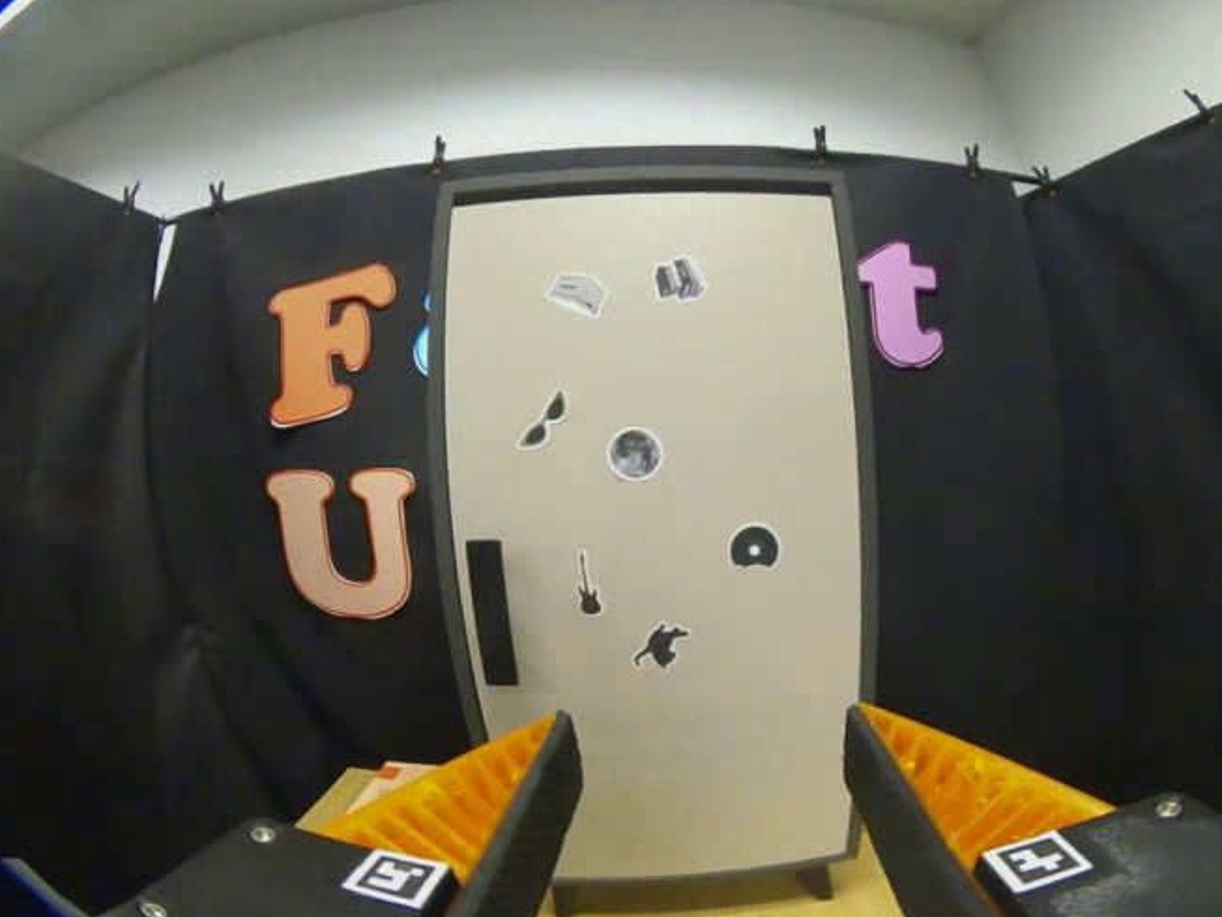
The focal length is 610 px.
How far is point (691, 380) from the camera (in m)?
0.445
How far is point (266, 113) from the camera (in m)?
0.935
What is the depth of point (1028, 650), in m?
1.032
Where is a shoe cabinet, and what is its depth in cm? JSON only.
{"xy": [654, 515], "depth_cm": 44.0}
